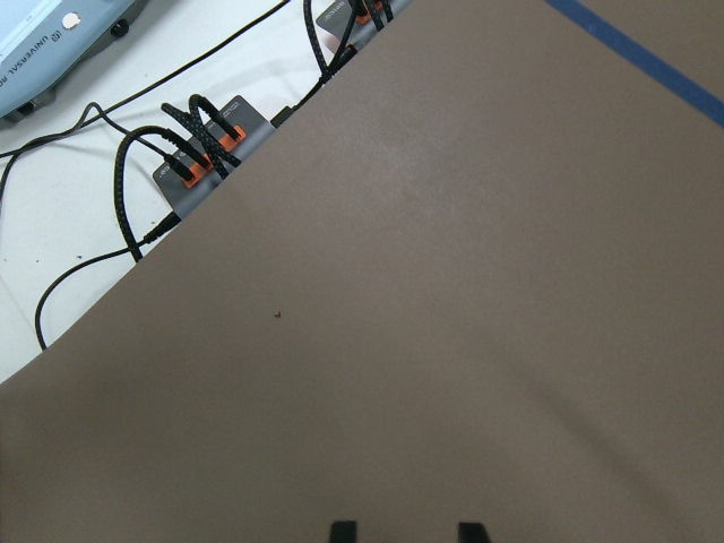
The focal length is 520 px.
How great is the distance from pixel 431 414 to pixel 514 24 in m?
0.213

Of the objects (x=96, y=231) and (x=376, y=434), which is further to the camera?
(x=96, y=231)

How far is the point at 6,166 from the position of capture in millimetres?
463

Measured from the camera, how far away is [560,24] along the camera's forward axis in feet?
0.925

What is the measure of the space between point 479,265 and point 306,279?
0.090 m

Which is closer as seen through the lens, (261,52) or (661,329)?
(661,329)

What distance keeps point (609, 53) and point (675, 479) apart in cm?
20.9

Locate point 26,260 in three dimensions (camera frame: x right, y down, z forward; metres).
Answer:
(-0.283, -0.008, 0.439)

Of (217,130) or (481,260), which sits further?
(217,130)

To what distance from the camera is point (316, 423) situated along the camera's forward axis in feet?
0.848

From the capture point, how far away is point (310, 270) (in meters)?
0.277

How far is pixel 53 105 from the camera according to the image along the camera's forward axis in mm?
468

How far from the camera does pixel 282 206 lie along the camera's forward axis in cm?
28.8

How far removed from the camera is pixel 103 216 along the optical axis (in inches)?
17.07

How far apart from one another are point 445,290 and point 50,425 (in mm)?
226

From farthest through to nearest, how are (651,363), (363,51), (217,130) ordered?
(217,130), (363,51), (651,363)

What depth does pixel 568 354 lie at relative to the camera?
24.4 cm

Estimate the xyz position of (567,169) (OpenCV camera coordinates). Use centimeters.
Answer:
(10.3, -5.1, 26.4)

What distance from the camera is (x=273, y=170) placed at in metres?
0.295

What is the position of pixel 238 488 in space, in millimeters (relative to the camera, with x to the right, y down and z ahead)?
(-62, 108, 259)

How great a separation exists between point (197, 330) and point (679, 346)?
0.236 m

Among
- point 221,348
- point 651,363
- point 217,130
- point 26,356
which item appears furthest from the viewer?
point 26,356

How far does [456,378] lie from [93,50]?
1.439 ft
